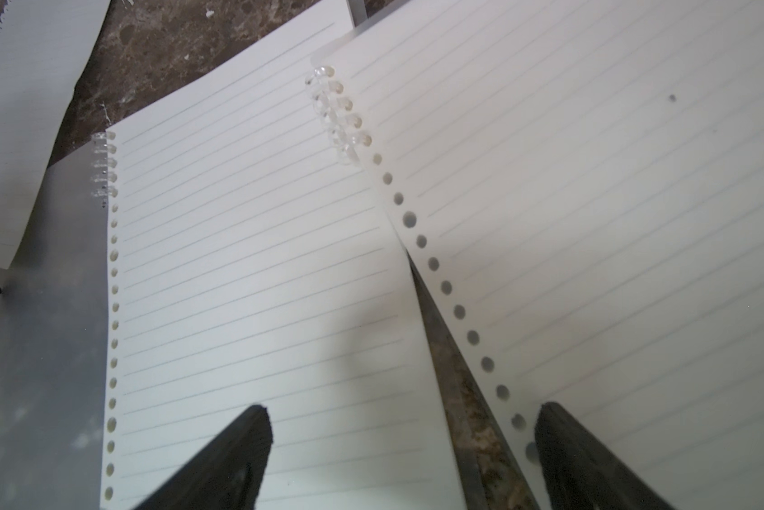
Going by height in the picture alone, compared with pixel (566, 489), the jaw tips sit higher.
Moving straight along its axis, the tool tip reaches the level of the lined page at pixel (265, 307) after 5.2 cm.
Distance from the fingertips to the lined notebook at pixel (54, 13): 43.4 cm.
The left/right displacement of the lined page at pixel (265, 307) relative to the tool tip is 6.5 cm left.
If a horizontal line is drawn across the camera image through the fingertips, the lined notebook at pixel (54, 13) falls above it.
